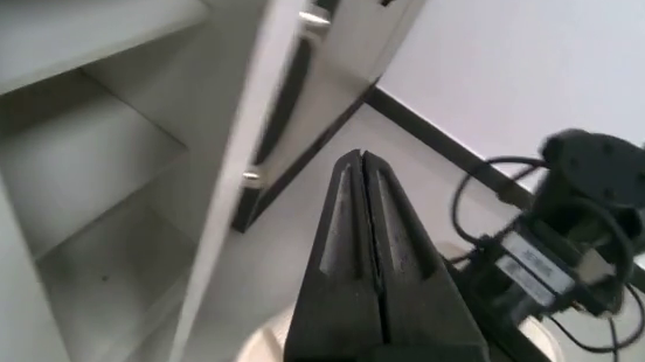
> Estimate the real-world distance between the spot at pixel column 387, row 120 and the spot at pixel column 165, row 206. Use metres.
roughly 1.067 m
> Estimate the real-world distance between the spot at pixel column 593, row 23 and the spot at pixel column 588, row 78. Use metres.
roughly 0.161 m
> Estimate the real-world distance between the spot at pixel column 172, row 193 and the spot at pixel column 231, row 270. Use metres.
roughly 0.591 m
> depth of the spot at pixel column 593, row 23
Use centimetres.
About 101.2 cm.
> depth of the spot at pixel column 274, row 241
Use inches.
42.8 in, roughly.
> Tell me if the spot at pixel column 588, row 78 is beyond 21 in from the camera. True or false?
true
